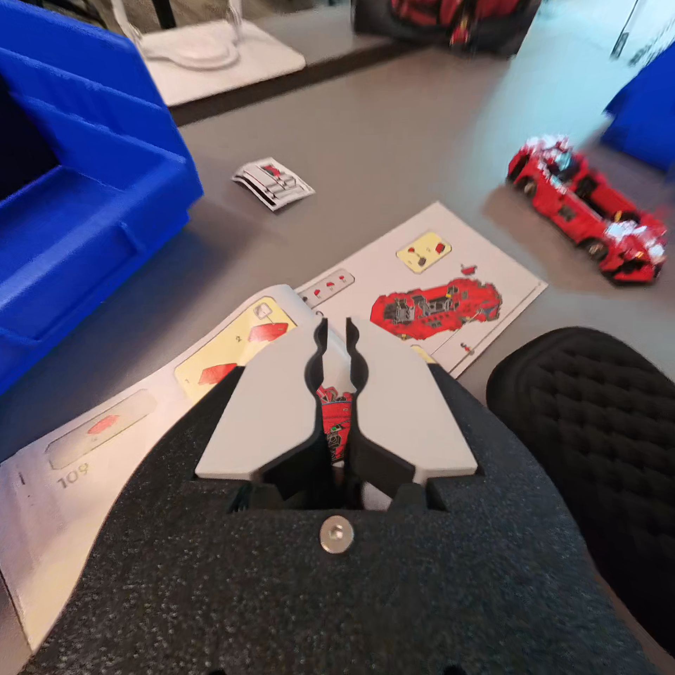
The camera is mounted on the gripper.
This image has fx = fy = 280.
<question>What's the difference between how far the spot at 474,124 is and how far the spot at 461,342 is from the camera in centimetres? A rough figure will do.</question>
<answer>14cm</answer>
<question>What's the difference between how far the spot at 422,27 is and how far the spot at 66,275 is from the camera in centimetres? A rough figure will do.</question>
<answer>29cm</answer>
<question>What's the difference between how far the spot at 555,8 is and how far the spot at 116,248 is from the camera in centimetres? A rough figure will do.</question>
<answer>257cm</answer>
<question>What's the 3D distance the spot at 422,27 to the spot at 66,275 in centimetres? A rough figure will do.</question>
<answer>59cm</answer>
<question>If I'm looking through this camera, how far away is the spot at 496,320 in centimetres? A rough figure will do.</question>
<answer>22cm</answer>
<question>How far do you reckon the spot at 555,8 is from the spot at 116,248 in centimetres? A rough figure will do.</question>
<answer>463cm</answer>
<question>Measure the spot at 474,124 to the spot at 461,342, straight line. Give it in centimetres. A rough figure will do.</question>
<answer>32cm</answer>
